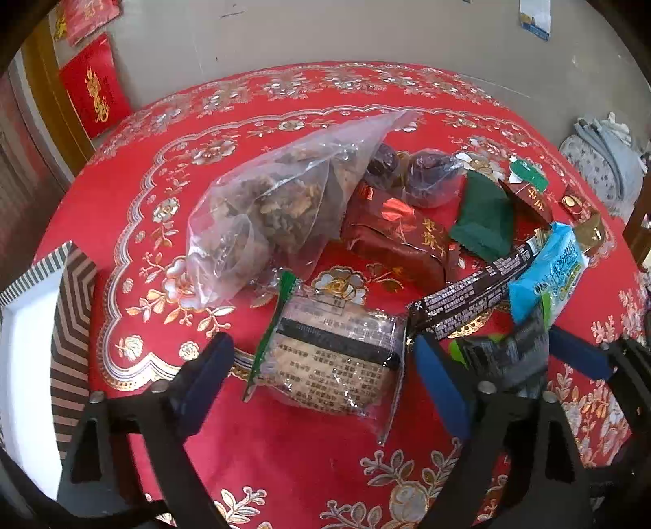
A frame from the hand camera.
**How far is the green packet located at (484, 216) to the spot at (433, 394)?**
13.0 centimetres.

**How far is the spot at (202, 381) to the spot at (114, 192)?**
25.9 centimetres.

**How far is the spot at (477, 229) to the spot at (451, 208)?**
3.2 centimetres.

**How far is the spot at (283, 55) to the spot at (159, 291)?**
54.0 centimetres.

**Seen from the camera, which is farther off, the spot at (202, 381) or the green packet located at (484, 216)?**
The green packet located at (484, 216).

**So how far away from us is the spot at (114, 192) in this picture?**
19.8 centimetres.

**Work out how far the spot at (159, 291) is from the camera's viewpoint.**
13.4 centimetres.

